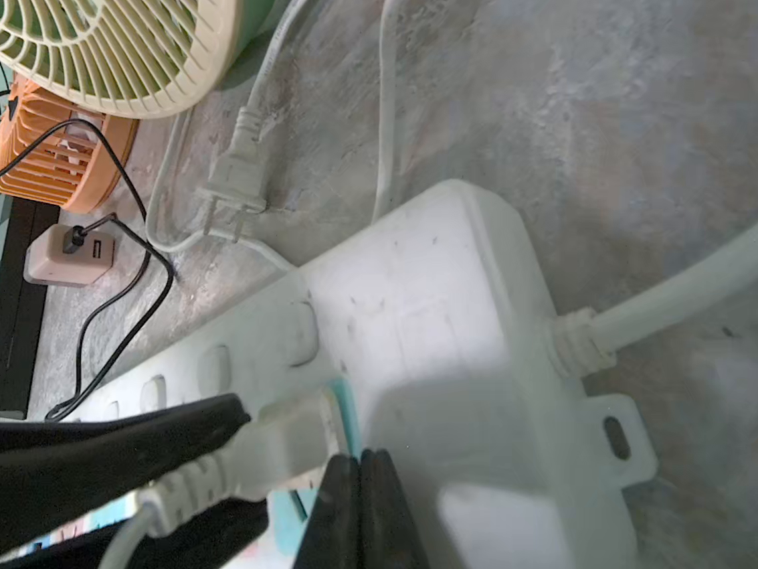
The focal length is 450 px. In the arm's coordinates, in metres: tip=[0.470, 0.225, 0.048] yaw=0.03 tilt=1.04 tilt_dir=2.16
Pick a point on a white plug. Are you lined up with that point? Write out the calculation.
White plug: at (281, 444)
Going straight down, the gripper lands at: (354, 474)
Offset right in the image ≈ -0.022 m
Offset up in the image ≈ 0.005 m
Image right, in the arm's axes = (cos(yaw), sin(yaw)) = (cos(0.03), sin(0.03)) = (1.000, 0.030)
Image up, in the arm's axes = (-sin(yaw), cos(yaw)) = (-0.030, 1.000)
Move = offset right · image right + offset up · image up = -0.022 · (1.000, 0.030) + 0.005 · (-0.030, 1.000) = (-0.022, 0.004) m
Target = tip + move = (0.470, 0.225) + (-0.022, 0.004) = (0.448, 0.229) m
Distance to move = √((-0.022)² + 0.004²) = 0.022 m
Lined up (within 0.02 m)? 0.022 ≥ 0.02, so no
